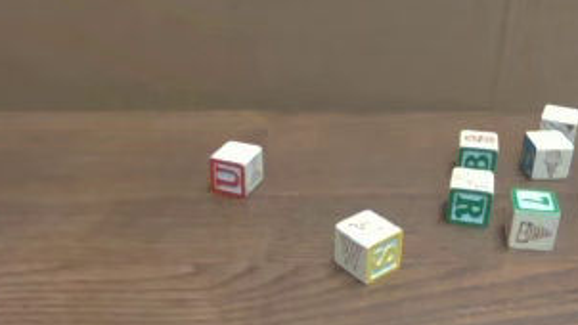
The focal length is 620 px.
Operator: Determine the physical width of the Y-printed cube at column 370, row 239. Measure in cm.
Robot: ~4.2 centimeters
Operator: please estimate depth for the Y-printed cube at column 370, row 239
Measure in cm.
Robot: ~37.8 centimeters
